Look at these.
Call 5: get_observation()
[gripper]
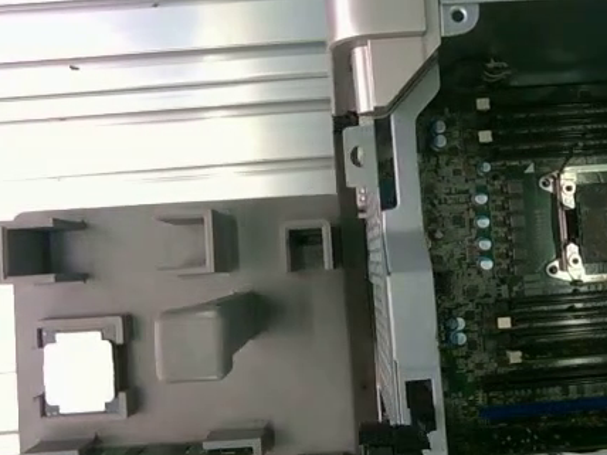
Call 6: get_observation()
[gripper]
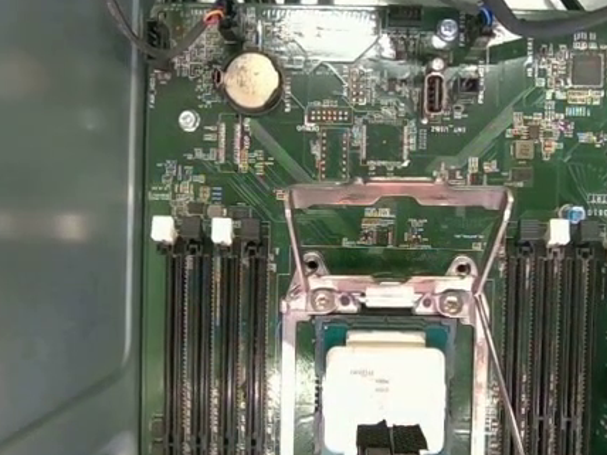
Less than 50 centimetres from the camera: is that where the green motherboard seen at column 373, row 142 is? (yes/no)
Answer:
yes
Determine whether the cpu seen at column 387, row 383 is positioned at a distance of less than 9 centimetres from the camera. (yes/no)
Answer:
no
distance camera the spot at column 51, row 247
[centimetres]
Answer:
16.2 centimetres
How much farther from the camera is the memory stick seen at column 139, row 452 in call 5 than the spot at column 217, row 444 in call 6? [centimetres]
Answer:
15.2 centimetres
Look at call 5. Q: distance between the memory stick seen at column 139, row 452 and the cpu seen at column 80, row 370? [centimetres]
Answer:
6.4 centimetres
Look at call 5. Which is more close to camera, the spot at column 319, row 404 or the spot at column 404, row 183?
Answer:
the spot at column 404, row 183
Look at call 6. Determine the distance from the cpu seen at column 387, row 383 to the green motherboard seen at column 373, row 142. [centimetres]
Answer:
8.8 centimetres
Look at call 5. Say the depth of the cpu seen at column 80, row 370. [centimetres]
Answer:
36.1 centimetres
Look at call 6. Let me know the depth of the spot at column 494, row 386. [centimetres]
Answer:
20.2 centimetres
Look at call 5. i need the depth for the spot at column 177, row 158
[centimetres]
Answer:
38.5 centimetres
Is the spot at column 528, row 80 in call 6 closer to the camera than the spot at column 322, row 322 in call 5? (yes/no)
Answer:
yes
